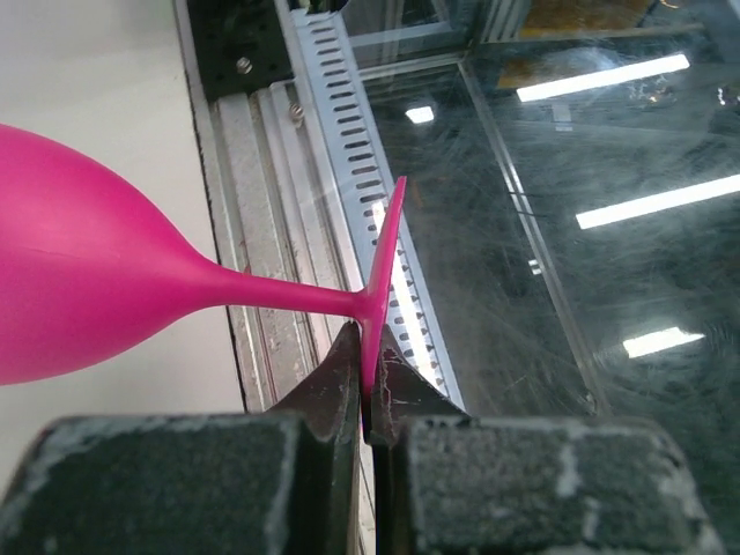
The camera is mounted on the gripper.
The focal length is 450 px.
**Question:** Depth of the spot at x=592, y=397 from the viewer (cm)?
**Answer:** About 28.2 centimetres

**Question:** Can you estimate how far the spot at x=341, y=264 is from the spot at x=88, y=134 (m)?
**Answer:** About 0.214 metres

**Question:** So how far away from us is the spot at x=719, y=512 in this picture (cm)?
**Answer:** About 26.4 centimetres

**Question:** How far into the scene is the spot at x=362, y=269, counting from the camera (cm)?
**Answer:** About 30.2 centimetres

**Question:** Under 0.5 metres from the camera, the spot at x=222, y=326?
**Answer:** Yep

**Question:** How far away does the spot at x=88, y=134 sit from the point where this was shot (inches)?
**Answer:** About 12.9 inches

